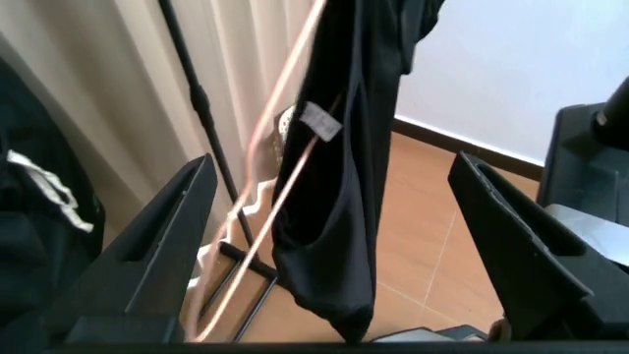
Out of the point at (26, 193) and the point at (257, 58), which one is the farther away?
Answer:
The point at (257, 58)
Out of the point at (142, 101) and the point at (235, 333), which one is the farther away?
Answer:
The point at (235, 333)
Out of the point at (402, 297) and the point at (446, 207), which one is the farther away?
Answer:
The point at (446, 207)
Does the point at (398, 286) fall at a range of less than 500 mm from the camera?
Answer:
No
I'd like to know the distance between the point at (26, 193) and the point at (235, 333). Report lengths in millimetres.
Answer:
889 mm
